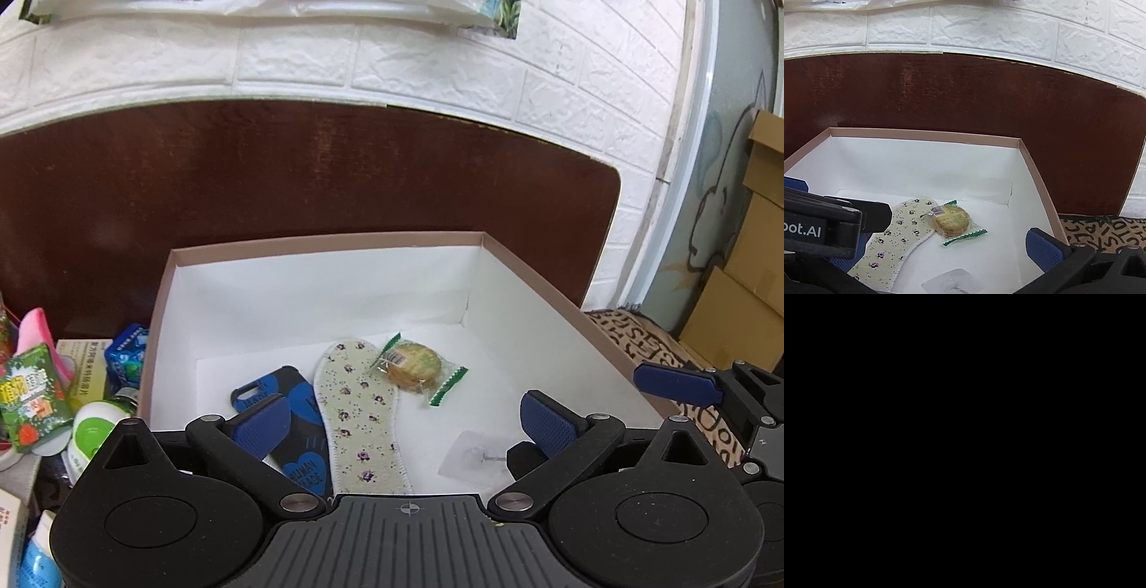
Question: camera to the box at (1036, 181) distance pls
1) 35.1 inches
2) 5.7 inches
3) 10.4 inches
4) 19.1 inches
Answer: 3

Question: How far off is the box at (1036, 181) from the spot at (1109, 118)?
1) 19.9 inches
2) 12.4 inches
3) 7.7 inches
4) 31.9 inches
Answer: 3

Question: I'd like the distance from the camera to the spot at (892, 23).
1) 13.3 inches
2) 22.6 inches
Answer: 1

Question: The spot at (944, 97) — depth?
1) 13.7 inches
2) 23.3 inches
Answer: 1

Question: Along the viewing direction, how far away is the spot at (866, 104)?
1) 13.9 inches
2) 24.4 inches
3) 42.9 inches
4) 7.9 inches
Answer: 1

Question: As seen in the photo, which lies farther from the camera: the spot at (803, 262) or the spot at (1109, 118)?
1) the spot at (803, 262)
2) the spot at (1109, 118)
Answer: 2

